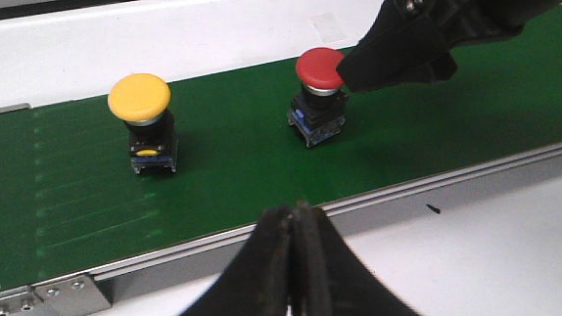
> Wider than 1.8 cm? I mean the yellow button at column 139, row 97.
Yes.
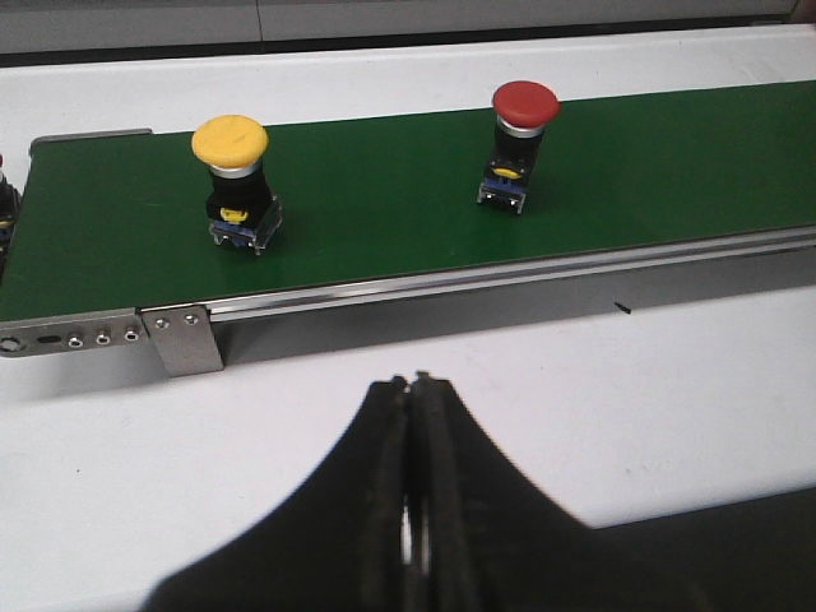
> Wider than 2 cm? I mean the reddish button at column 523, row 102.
Yes.
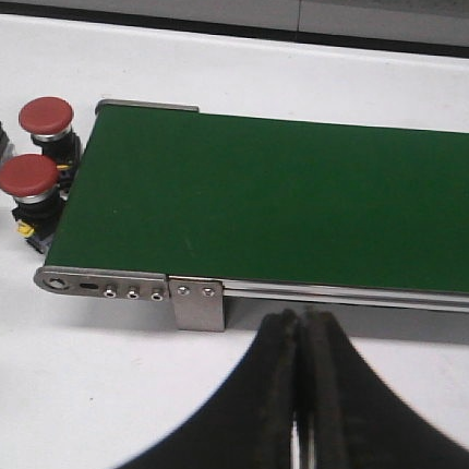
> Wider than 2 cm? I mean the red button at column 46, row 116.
Yes.
